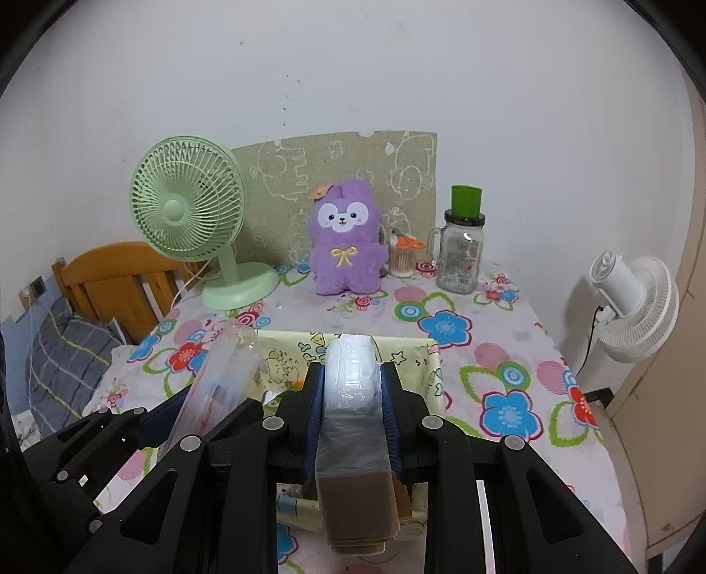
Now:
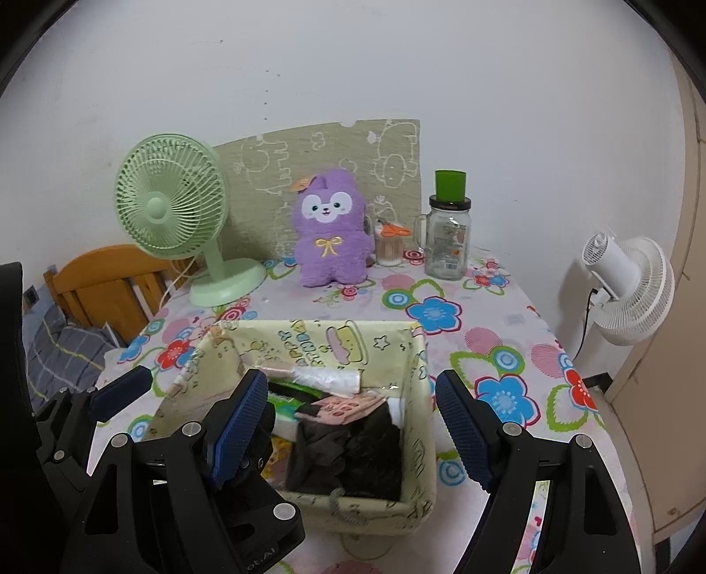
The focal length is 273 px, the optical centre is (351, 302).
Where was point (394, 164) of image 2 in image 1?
[410, 176]
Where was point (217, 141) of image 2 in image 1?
[234, 144]
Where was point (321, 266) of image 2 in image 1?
[336, 275]
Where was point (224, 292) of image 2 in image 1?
[238, 296]
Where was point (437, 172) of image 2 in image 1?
[453, 188]
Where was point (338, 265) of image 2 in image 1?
[352, 275]
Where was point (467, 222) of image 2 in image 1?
[480, 237]
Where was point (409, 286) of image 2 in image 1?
[421, 298]
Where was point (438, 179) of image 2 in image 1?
[454, 195]
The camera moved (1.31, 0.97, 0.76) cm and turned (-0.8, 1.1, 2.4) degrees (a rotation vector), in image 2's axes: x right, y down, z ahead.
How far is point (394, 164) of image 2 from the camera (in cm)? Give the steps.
Same point in image 1: (410, 176)
Lens distortion: too large to triangulate
Depth ≈ 48.8 cm
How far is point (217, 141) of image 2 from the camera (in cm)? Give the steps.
Same point in image 1: (234, 144)
Lens distortion: too large to triangulate
Depth ≈ 45.6 cm
